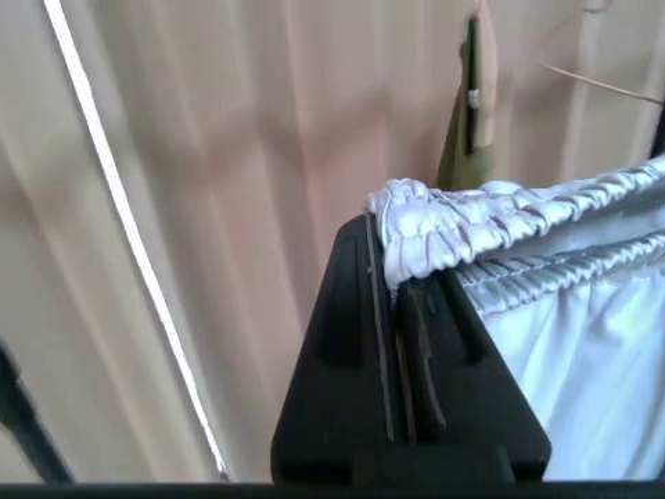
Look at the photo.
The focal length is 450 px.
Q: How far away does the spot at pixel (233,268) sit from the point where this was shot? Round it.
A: 64cm
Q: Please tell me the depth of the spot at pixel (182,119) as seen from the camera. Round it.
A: 53cm
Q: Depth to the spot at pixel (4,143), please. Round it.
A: 48cm
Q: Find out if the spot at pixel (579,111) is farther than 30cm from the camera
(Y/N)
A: Y
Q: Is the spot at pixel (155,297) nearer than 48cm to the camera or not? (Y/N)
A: N
